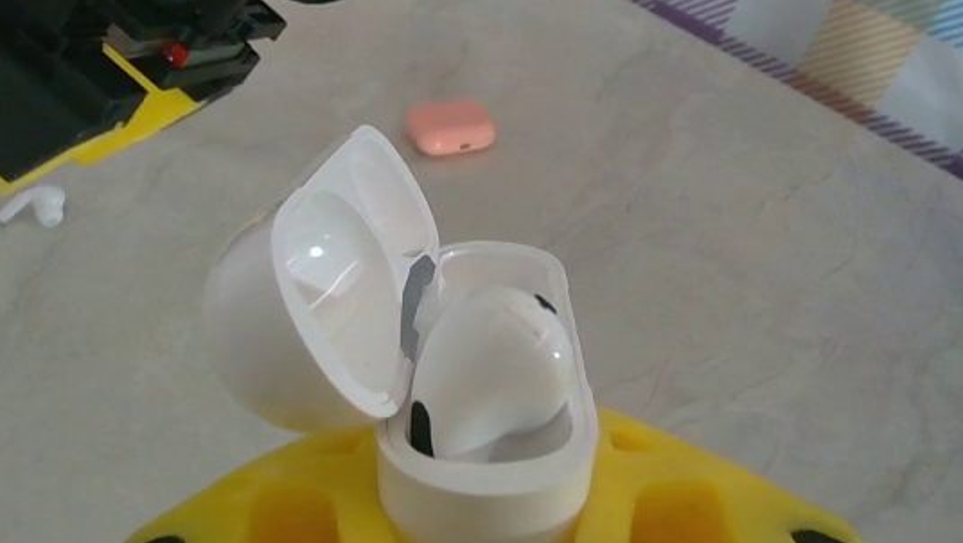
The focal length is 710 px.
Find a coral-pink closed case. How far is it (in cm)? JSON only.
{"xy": [450, 126], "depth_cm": 47.9}
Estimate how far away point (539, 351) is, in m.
0.06
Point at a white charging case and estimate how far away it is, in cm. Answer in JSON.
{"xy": [489, 477], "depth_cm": 5.8}
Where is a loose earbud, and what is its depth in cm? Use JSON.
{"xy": [36, 202], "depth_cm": 36.4}
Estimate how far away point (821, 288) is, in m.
0.46
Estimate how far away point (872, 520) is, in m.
0.34
